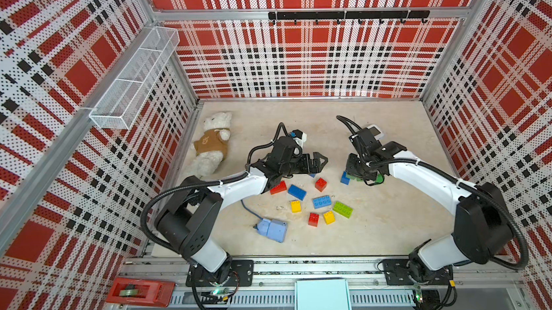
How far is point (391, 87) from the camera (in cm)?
124.9
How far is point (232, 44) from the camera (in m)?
1.037
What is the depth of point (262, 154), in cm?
71.7
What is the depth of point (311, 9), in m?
0.925
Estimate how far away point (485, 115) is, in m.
0.873
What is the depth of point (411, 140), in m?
1.089
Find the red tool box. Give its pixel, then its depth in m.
(122, 290), 0.664 m
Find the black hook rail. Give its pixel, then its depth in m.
(402, 16), 0.909 m
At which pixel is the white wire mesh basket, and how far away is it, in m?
(117, 108), 0.694 m
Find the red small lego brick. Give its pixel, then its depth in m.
(320, 184), 0.905 m
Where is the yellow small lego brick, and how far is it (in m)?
(328, 216), 0.852 m
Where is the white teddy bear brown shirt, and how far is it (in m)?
(210, 150), 0.951 m
